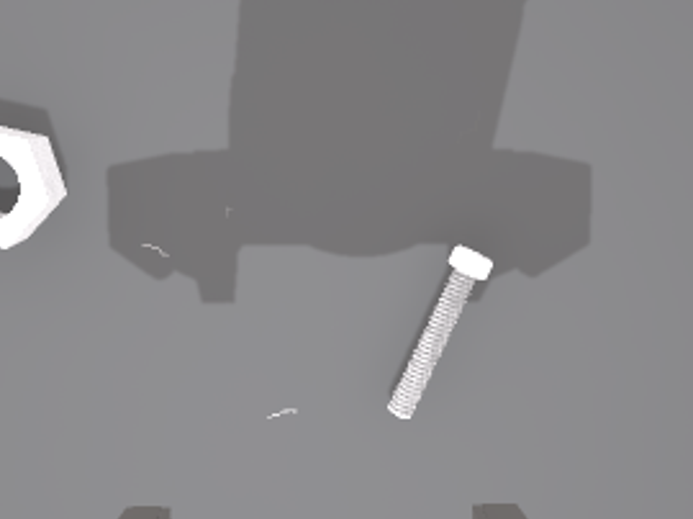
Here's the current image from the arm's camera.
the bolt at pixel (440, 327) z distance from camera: 25 cm
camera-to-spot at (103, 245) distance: 25 cm
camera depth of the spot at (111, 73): 24 cm
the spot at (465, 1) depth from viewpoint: 24 cm
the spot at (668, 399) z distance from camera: 26 cm
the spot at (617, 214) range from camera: 25 cm
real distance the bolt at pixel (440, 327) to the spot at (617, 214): 7 cm
